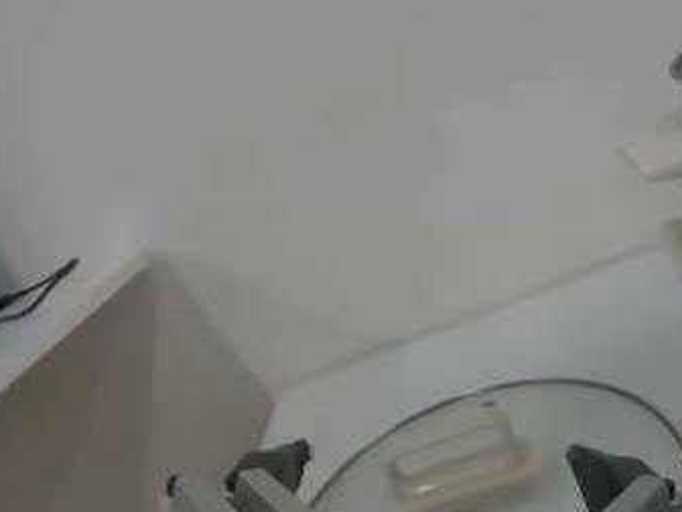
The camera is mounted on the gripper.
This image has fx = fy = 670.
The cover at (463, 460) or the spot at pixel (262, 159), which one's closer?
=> The cover at (463, 460)
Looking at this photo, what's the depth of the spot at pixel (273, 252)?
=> 0.716 metres
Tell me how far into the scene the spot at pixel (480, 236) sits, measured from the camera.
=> 0.681 metres
